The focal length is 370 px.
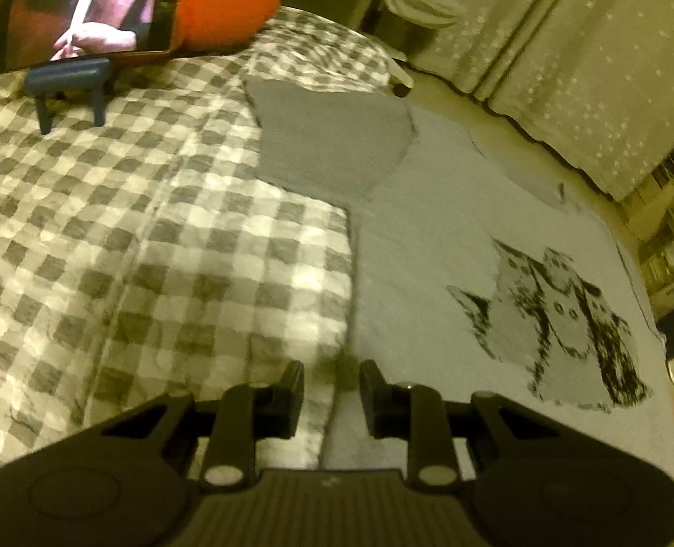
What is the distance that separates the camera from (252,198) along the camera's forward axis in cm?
23.2

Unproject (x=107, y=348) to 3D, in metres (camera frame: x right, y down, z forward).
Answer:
(-0.115, 0.037, 0.155)

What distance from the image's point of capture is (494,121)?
167.1 cm

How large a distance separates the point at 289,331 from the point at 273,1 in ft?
1.409

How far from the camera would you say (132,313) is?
16.8 centimetres

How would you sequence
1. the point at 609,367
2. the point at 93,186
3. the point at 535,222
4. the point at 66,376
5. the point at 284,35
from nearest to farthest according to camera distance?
the point at 66,376 < the point at 93,186 < the point at 609,367 < the point at 535,222 < the point at 284,35

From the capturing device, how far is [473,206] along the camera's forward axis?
0.328 meters

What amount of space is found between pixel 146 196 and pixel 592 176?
7.654 feet

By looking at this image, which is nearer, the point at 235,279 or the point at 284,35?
the point at 235,279

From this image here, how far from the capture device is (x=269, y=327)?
0.187 m

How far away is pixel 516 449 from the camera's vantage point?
0.069 metres

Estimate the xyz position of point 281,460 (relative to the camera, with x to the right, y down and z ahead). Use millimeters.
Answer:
(-25, 87, 153)

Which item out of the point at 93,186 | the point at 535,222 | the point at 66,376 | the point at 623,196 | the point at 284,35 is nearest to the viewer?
the point at 66,376

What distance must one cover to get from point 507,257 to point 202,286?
25.1cm

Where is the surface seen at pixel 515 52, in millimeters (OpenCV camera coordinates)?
(879, -1095, 1406)

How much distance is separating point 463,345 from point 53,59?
1.231 feet

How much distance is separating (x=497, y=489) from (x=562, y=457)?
2.0 cm

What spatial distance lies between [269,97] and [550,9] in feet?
5.819

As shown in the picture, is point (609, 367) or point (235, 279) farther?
point (609, 367)

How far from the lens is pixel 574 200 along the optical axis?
0.452 metres

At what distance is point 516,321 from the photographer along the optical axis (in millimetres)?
261

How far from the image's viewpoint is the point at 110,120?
0.246 meters
